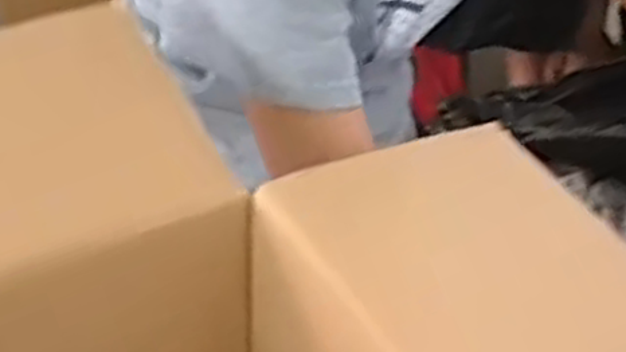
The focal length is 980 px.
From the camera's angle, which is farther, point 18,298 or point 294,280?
point 18,298

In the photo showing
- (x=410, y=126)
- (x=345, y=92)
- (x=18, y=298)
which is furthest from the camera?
(x=410, y=126)

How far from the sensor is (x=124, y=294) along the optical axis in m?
0.802

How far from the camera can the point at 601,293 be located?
50.8 cm

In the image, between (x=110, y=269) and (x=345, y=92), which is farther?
(x=110, y=269)

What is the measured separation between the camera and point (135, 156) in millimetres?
806

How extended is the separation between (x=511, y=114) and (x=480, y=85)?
29.68 inches

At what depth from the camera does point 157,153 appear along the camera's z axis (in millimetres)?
804

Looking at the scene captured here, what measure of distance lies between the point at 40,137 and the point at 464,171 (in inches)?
15.03

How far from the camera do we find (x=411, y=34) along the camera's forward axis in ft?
2.654

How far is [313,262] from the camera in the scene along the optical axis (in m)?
0.508

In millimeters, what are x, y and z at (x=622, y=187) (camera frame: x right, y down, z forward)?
(305, 11, 968)

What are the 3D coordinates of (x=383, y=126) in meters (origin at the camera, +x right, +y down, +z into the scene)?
(0.067, -0.047, 0.933)

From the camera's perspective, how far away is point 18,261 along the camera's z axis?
78.0 centimetres

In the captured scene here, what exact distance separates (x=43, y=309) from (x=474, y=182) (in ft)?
1.298

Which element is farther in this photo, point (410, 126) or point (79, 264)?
point (410, 126)

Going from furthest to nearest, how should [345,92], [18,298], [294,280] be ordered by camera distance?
[18,298] > [345,92] > [294,280]

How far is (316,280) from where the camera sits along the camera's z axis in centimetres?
50.7

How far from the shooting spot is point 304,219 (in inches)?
20.53

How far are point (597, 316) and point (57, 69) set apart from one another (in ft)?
1.585

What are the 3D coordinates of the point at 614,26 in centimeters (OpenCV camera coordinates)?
(33.7, -16.8, 109.1)

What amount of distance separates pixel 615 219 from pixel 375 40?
0.338 m

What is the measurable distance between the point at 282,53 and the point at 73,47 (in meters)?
0.234
